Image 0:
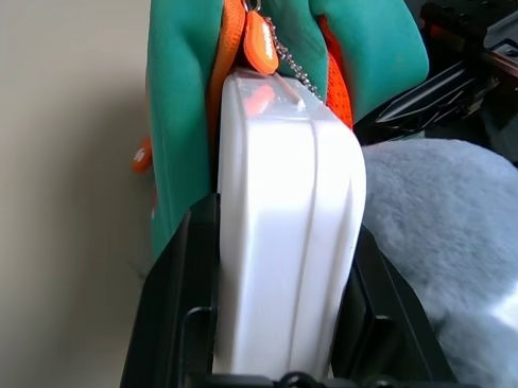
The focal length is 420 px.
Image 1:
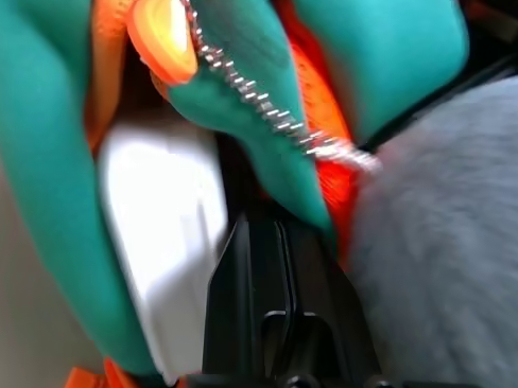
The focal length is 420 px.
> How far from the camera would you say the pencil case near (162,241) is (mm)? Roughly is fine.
109 mm
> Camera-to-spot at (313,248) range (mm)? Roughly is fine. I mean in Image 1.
106 mm
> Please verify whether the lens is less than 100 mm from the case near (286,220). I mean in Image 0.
yes
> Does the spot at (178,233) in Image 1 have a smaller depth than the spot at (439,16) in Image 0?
yes
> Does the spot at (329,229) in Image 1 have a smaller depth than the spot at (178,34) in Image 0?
yes
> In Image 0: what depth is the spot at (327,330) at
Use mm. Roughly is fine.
97 mm
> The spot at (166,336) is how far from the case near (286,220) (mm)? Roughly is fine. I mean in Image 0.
32 mm
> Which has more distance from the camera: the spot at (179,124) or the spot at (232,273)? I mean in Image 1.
the spot at (179,124)
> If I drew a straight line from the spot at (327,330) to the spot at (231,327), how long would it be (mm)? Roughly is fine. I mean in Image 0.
22 mm
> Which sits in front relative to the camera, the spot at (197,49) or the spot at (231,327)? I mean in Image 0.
the spot at (231,327)
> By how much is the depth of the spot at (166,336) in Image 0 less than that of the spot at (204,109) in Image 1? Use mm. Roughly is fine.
30 mm
